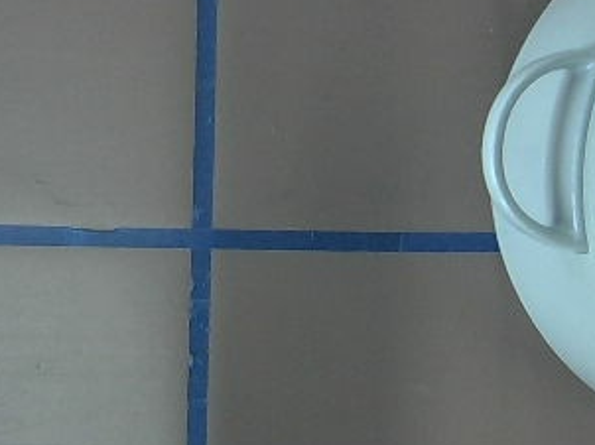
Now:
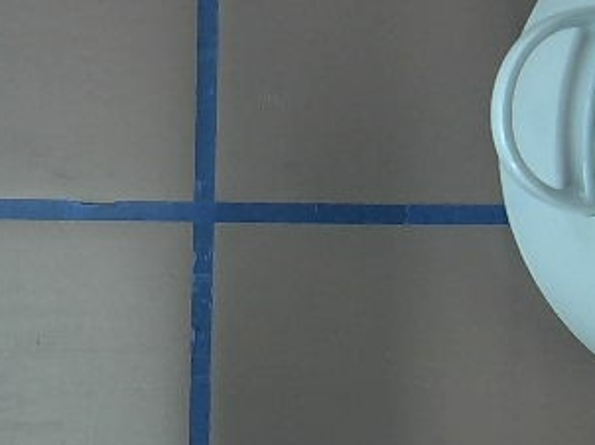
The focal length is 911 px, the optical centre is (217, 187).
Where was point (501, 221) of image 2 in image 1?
[493, 249]
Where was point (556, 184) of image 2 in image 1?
[546, 222]
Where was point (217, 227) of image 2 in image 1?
[215, 253]
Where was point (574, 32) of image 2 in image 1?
[562, 74]
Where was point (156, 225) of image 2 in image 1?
[155, 252]
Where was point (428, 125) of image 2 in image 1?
[422, 155]
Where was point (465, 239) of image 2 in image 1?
[459, 267]
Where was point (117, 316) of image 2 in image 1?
[115, 341]
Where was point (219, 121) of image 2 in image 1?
[217, 150]
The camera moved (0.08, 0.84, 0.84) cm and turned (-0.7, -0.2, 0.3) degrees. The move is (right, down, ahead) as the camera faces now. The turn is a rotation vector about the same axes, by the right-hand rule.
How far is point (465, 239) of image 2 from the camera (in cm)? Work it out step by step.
In image 1: (459, 267)
Lens distortion: small
Without the rotation = (459, 267) rotated by (0.7, 0.2, -0.3) degrees = (463, 255)
Disparity in y = 255 - 239 = 16 px
Pixels from centre = 255 - 187 = 68 px
Depth = (focal length · move down - pixels from centre · move ahead) / disparity = (911 · 0.84 - 68 · 0.84) / 16 = (765.24 - 57.12) / 16 = 708.12 / 16 = 44.3 cm
